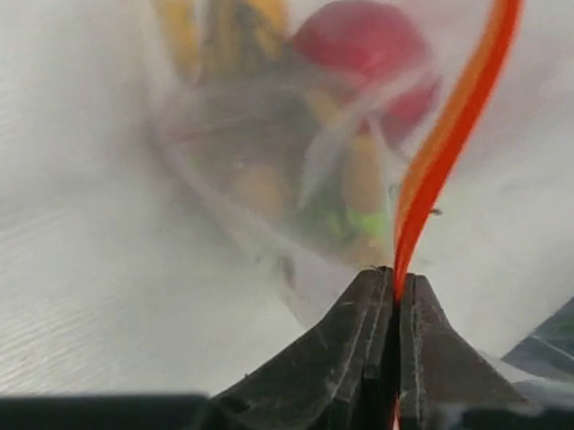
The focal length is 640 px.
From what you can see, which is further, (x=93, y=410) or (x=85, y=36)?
(x=85, y=36)

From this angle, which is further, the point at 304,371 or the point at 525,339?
the point at 525,339

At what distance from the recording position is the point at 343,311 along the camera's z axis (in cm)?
11.3

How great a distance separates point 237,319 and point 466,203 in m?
0.18

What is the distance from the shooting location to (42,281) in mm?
313

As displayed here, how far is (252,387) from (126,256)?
25.7cm

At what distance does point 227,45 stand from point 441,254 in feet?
0.64

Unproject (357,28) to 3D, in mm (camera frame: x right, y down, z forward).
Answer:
(43, -112, 386)

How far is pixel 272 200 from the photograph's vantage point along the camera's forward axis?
0.36m

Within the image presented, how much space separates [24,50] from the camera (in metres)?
0.31

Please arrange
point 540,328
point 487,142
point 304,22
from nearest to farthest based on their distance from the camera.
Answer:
point 304,22 < point 487,142 < point 540,328

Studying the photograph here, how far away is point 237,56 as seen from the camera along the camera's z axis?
1.162 ft

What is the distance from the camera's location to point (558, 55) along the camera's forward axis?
0.49 m

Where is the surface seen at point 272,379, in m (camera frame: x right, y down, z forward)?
(-0.001, 0.021, 0.086)

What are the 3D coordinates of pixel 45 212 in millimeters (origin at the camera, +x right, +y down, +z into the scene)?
(-105, -1, 313)

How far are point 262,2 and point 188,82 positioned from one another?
6.4cm

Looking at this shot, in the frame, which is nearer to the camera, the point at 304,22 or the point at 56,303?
the point at 56,303

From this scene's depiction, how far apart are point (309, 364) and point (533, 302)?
44.1cm

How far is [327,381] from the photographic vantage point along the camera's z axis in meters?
0.08

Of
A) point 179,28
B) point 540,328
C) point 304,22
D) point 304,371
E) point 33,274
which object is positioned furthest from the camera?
point 540,328

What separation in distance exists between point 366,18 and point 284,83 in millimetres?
73

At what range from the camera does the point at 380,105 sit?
39.0 cm

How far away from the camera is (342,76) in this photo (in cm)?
37.8
